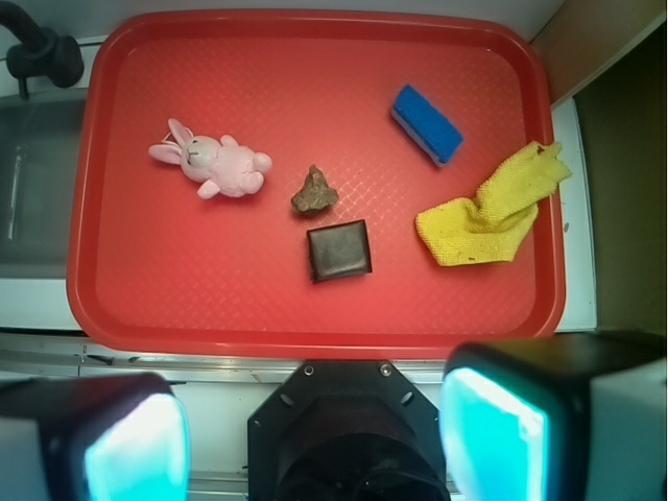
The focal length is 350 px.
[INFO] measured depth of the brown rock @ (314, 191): 27.4 cm.
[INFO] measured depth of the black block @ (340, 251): 26.4 cm.
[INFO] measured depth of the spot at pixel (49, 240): 30.3 cm.
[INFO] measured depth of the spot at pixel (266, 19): 29.1 cm.
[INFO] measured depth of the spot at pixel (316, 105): 29.6 cm.
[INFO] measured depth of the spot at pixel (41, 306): 29.6 cm.
